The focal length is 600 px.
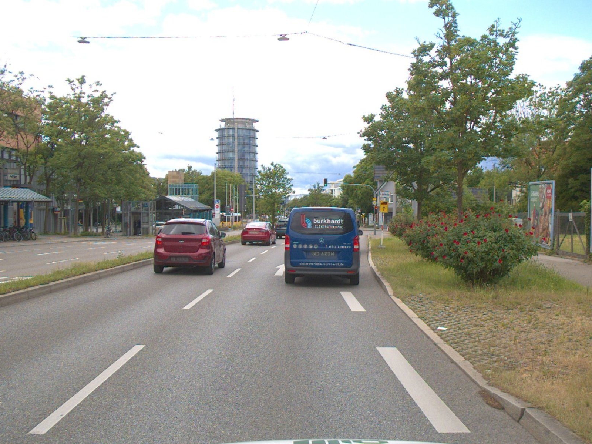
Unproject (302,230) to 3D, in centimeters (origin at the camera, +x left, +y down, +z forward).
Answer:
(-15, 19, 1398)

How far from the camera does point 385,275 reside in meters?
15.8

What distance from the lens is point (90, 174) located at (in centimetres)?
5902

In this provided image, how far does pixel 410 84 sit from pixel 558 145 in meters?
45.5

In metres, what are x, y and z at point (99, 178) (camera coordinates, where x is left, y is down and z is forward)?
(19.12, -4.01, 58.50)

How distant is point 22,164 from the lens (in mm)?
56499

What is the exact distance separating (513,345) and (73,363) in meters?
5.11

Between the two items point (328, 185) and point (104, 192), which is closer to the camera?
point (104, 192)

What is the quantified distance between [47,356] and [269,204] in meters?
57.3

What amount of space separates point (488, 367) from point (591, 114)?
52399 millimetres

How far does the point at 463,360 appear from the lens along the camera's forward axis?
264 inches

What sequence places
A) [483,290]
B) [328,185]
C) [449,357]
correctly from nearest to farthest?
1. [449,357]
2. [483,290]
3. [328,185]

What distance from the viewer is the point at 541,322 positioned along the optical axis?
892 cm

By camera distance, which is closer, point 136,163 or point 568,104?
point 568,104

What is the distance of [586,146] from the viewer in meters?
51.2

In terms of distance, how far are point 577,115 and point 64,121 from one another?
48979 millimetres

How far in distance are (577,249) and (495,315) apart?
18772mm

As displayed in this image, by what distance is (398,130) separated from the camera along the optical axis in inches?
1198

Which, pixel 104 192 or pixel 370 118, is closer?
pixel 370 118

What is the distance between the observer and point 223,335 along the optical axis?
8.11 m

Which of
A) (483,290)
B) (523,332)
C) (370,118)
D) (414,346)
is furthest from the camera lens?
(370,118)

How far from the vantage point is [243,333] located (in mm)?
8262

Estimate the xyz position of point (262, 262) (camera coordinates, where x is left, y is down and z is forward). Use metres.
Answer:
(1.29, 1.46, 22.84)
